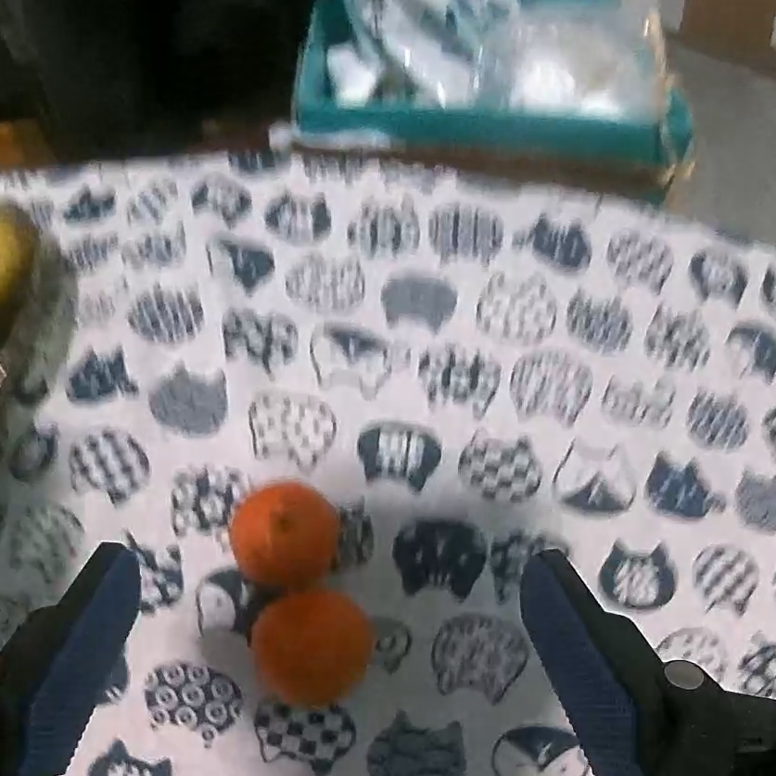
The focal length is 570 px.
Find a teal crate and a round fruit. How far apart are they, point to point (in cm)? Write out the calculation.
Teal crate: at (609, 143), depth ~ 40.0 cm
Round fruit: at (285, 527), depth ~ 21.4 cm
Gap across the image ~ 36.7 cm
Depth gap = 40.0 - 21.4 = 18.6 cm
Straight-line distance = sqrt(gap across the image**2 + depth gap**2) = sqrt(36.7**2 + 18.6**2) = 41.1 cm
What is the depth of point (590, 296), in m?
0.287
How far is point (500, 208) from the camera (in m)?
0.300
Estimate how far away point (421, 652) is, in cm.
22.2
